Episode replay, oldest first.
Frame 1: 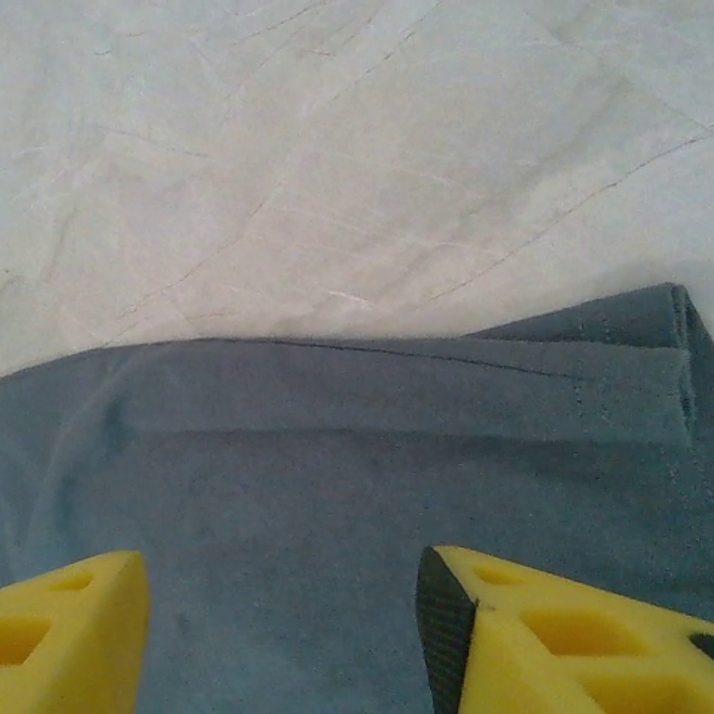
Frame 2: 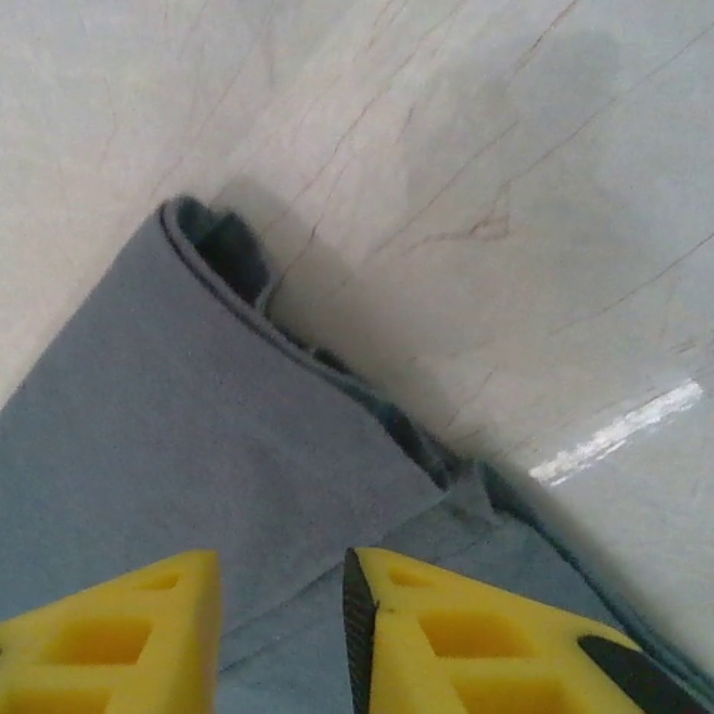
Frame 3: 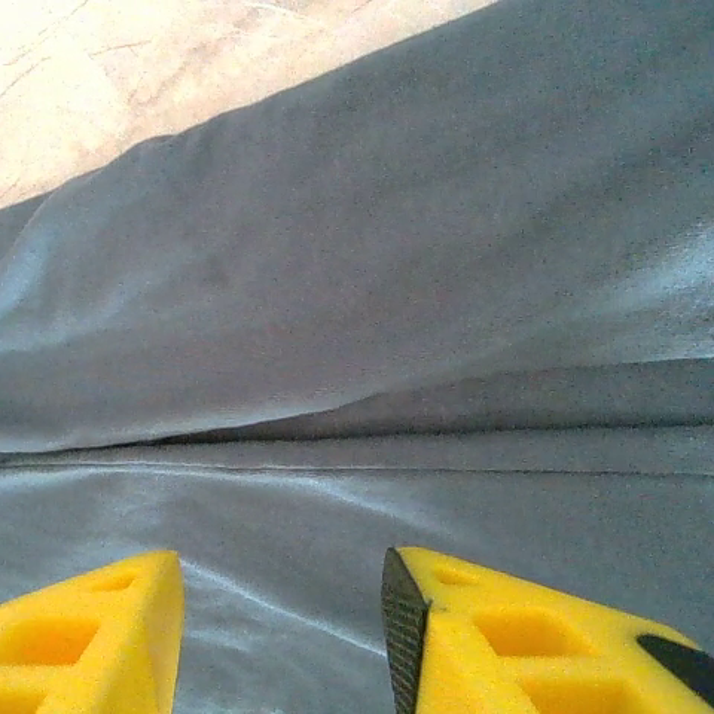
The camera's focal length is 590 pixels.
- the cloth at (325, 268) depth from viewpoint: 18.2cm
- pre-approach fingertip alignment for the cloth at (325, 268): right: 1.4cm; up: 1.7cm
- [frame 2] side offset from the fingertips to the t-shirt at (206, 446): left: 1.9cm
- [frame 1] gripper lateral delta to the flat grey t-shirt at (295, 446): right: 0.6cm
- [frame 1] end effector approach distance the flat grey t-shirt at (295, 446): 10.9cm
